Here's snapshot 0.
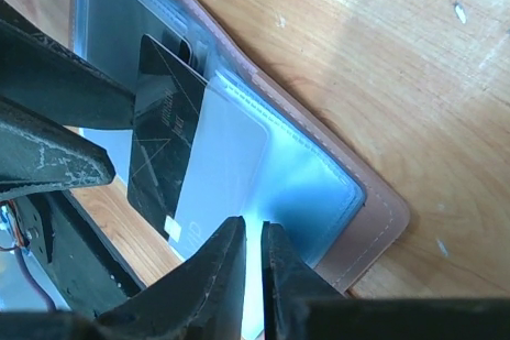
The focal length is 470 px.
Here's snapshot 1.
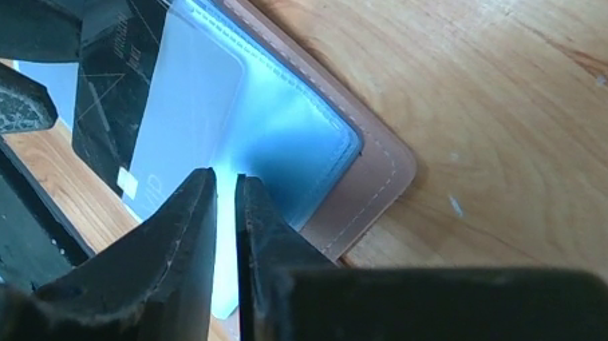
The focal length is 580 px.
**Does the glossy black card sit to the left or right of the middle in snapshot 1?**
left

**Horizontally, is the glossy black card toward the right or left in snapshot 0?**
left

